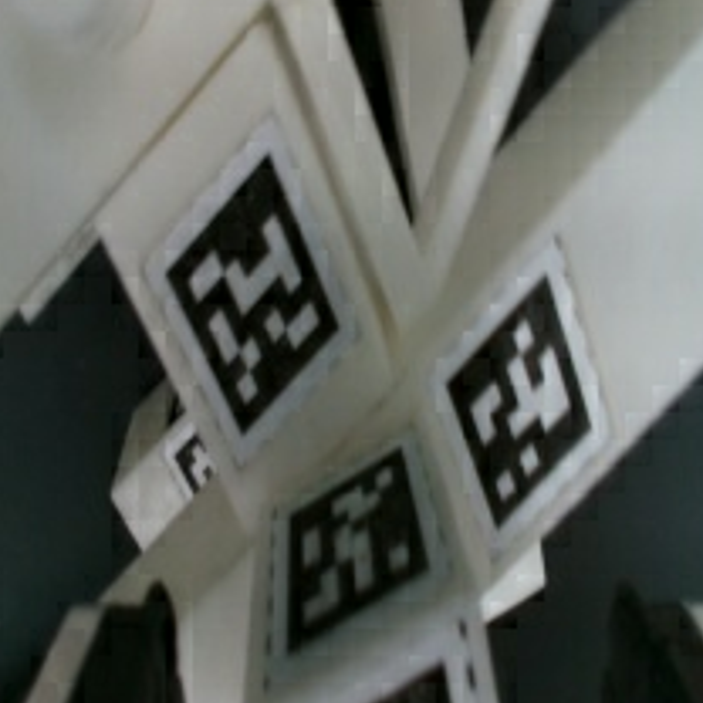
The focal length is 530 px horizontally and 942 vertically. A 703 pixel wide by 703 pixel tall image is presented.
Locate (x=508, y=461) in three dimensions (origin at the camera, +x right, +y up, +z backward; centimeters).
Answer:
(2.9, -1.1, -9.6)

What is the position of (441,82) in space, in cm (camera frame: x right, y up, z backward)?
(2.4, 4.0, -14.2)

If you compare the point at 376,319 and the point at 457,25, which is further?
the point at 457,25

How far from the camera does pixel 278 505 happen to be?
0.079 metres

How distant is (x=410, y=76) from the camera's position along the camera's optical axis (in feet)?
0.465

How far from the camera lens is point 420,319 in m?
0.093

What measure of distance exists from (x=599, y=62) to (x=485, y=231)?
30 millimetres

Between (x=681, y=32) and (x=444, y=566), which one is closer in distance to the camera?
(x=444, y=566)

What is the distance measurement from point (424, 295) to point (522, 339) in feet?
0.057

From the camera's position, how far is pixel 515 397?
0.094 m

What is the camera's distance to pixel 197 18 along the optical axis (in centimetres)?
7.4

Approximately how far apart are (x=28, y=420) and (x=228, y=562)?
0.136 m

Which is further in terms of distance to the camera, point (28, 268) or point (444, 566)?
point (28, 268)

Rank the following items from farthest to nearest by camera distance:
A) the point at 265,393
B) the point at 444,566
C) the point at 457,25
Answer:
the point at 457,25 > the point at 265,393 > the point at 444,566

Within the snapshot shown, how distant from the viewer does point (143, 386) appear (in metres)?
0.191

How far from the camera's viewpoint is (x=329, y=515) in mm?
74

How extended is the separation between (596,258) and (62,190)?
0.284 feet

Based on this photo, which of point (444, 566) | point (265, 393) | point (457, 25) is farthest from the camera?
point (457, 25)

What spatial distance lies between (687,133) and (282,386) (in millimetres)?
72

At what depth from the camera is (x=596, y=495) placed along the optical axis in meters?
0.208

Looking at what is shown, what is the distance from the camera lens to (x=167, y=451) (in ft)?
0.507

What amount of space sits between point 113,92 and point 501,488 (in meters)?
0.073

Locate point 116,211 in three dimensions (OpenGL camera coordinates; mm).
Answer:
(-35, 12, -81)
